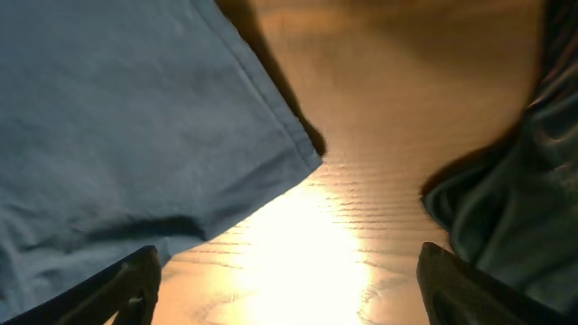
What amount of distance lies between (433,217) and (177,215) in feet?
0.647

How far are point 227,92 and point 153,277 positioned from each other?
14.9 centimetres

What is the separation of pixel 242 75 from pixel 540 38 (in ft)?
0.603

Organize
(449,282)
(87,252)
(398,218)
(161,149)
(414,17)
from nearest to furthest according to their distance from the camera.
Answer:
(449,282) → (414,17) → (398,218) → (161,149) → (87,252)

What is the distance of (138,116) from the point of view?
23.1 cm

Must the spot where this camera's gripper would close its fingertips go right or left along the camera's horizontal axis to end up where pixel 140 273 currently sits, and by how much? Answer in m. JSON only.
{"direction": "left", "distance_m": 0.041}

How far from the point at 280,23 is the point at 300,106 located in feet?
0.185

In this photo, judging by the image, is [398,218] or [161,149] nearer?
[398,218]

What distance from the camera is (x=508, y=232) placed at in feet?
0.594

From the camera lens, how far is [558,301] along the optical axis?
7.35 inches

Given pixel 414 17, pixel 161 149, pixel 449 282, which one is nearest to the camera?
pixel 449 282

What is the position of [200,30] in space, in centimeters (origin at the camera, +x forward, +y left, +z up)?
(20.7, 6.1, 9.3)

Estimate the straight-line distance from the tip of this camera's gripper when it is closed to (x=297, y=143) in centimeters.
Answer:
12.6

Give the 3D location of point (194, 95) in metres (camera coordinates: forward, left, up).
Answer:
(0.218, 0.068, 0.049)

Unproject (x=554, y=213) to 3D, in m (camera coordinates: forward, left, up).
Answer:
(0.176, -0.163, -0.032)

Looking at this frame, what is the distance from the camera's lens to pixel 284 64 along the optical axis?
0.660ft

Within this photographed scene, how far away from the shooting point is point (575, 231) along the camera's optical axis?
176 mm

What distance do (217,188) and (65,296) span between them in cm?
17.0

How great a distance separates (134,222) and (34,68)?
0.497 feet

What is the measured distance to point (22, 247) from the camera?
0.953 ft

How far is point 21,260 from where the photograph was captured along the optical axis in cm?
29.5

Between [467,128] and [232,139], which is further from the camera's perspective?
[232,139]

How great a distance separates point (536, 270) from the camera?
18.3cm

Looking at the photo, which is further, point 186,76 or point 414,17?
point 186,76

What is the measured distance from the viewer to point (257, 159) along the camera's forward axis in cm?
22.0

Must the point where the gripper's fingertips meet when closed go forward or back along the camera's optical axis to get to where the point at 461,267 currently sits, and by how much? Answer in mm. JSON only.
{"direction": "back", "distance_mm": 19}

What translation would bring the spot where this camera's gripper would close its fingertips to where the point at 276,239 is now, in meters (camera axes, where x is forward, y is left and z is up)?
(0.138, 0.007, -0.027)
